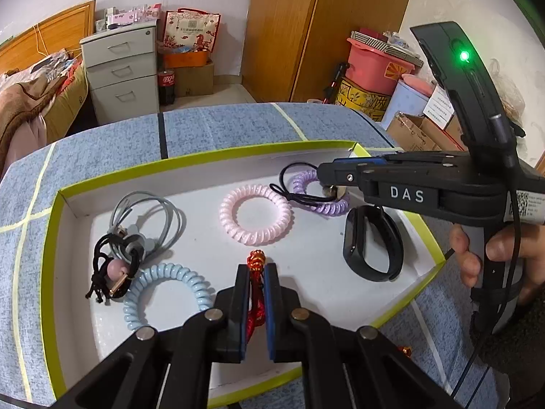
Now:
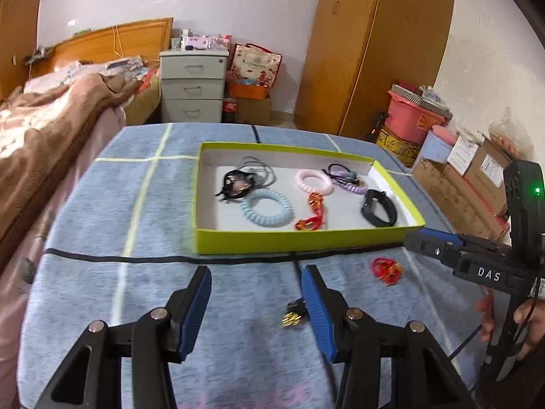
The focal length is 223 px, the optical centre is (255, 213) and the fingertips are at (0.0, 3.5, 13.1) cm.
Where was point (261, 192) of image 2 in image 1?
[153, 272]
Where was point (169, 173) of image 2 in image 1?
[38, 250]
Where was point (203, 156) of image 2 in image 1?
[68, 211]
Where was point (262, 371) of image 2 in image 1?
out of view
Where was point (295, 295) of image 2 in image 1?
out of view
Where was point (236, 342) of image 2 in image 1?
out of view
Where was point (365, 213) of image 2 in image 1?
[353, 259]
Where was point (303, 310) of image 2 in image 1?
out of view
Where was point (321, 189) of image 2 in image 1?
[270, 228]
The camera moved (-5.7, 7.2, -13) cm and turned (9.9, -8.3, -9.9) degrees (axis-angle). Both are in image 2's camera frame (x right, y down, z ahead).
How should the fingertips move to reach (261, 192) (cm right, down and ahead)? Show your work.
Match in image 1: (153, 272)
Lens distortion: significant, but it mostly cancels in the depth
Without the rotation = (153, 272) rotated by (-9.9, 8.3, 9.9) degrees = (174, 295)
Disparity in y = 295 - 192 = 103 px
Pixels from centre = 295 - 213 = 82 px
Depth = (focal length * move down - pixels from centre * move ahead) / disparity = (223 * 7.2 - 82 * (-13)) / 103 = (1605.6 - (-1066)) / 103 = 2671.6 / 103 = 25.9 cm
Right of the camera = (x - centre x) * depth / focal length = (261 - 255) * 25.9 / 223 = 0.7 cm
Down from the camera = (y - centre y) * depth / focal length = (192 - 213) * 25.9 / 223 = -2.4 cm
Offset = (right, down, depth) - fingertips = (0.7, -2.4, 25.9) - (0.0, 3.5, 13.1) = (0.7, -5.9, 12.8) cm
Between the fingers? no
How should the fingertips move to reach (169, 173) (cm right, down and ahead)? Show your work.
Match in image 1: (38, 250)
Lens distortion: too large to triangulate
Depth by eye ≈ 26.5 cm
Right of the camera ≈ -10.9 cm
Down from the camera ≈ -5.0 cm
Offset = (right, down, depth) - fingertips = (-10.9, -5.0, 26.5) - (0.0, 3.5, 13.1) = (-10.9, -8.5, 13.4) cm
Between the fingers? no
